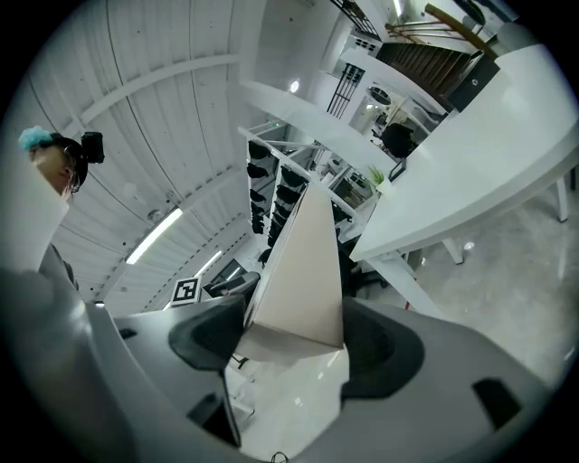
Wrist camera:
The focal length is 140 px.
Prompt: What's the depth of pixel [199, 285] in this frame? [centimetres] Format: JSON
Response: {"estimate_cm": 24.8}

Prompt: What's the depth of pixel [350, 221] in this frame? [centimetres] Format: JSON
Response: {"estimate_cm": 103.1}

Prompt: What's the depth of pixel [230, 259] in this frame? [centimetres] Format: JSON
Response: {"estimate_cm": 466.5}

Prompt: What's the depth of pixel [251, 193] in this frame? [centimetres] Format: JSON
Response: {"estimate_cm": 175.1}

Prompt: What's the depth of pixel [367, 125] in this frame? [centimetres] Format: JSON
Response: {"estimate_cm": 424.6}

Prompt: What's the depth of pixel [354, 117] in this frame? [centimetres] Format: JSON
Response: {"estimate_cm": 433.8}

